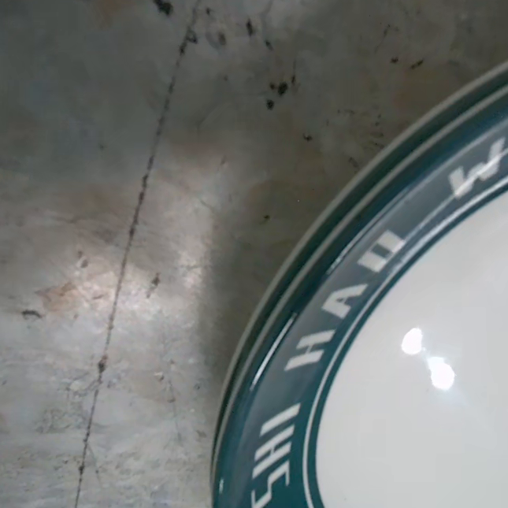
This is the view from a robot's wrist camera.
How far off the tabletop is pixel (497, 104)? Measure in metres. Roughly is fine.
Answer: ~0.03 m.
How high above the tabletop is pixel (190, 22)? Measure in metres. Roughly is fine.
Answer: ~0.00 m.
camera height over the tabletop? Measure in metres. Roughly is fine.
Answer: ~0.11 m.
